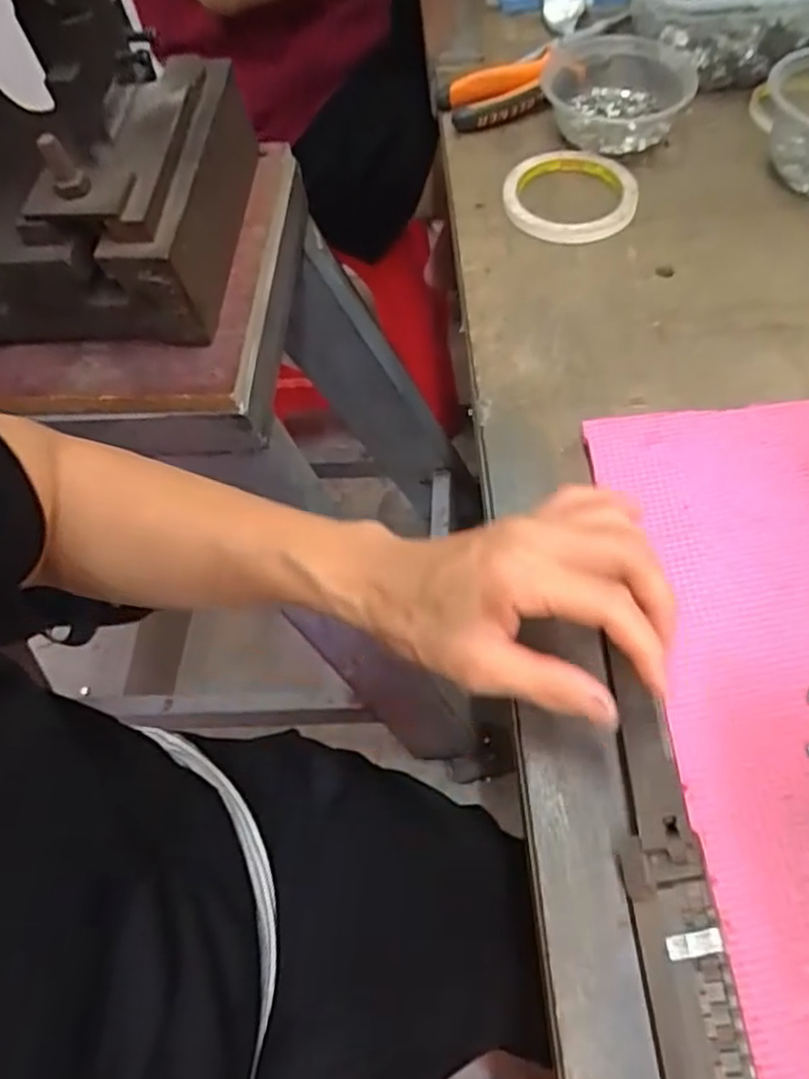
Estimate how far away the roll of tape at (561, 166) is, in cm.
53.7
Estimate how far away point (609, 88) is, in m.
0.554
